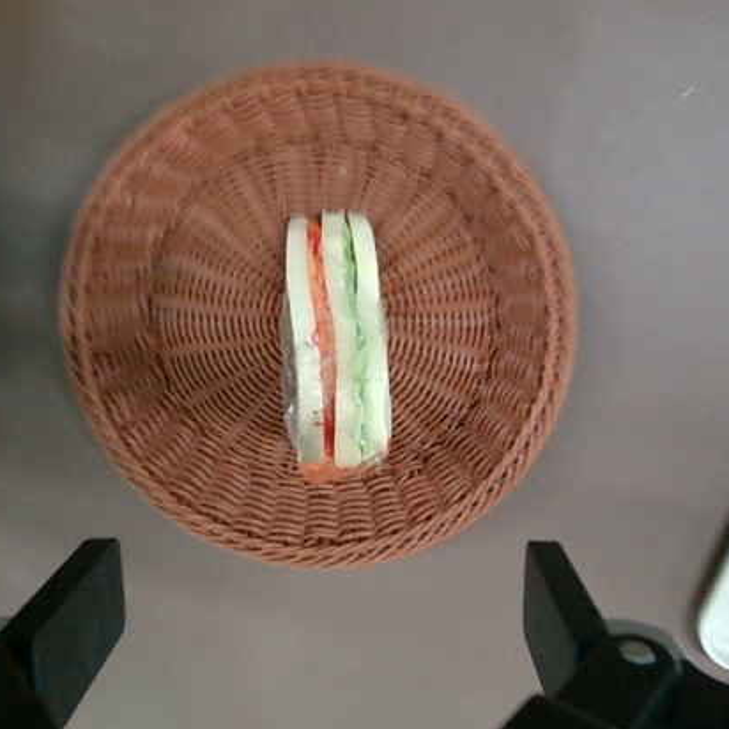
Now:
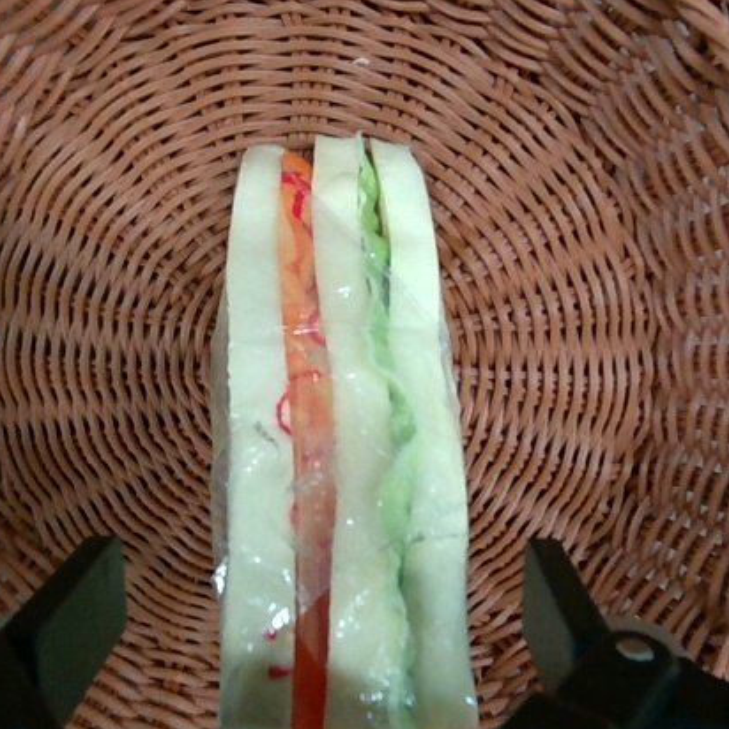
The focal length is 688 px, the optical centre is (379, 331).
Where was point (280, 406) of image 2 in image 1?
[313, 335]
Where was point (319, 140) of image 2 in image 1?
[324, 214]
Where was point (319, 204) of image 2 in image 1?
[324, 247]
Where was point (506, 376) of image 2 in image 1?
[419, 320]
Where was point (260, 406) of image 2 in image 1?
[306, 335]
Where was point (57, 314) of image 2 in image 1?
[198, 299]
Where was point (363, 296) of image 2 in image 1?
[345, 289]
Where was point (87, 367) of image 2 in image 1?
[214, 325]
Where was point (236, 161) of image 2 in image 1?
[283, 221]
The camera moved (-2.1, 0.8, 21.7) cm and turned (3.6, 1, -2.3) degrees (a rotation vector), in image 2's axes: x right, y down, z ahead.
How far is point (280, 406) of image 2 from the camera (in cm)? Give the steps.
Match in image 1: (313, 335)
Lens distortion: small
Without the rotation = (313, 335) rotated by (-3.6, -1, 2.3) degrees = (300, 375)
Disparity in y = 375 − 406 = -31 px
Pixels from centre = 375 − 331 = 44 px
Depth = (focal length × move down − pixels from centre × move ahead) ÷ disparity = (688 × 0.8 − 44 × 21.7) ÷ (-31) = (550.4 − 954.8) ÷ (-31) = -404.4 ÷ (-31) = 13.0 cm
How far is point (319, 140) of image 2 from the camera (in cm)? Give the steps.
Match in image 1: (324, 214)
Lens distortion: small
Without the rotation = (324, 214) rotated by (-3.6, -1, 2.3) degrees = (316, 256)
Disparity in y = 256 − 140 = 116 px
Pixels from centre = 256 − 331 = -75 px
Depth = (focal length × move down − pixels from centre × move ahead) ÷ disparity = (688 × 0.8 − (-75) × 21.7) ÷ 116 = (550.4 − (-1627.5)) ÷ 116 = 2177.9 ÷ 116 = 18.8 cm
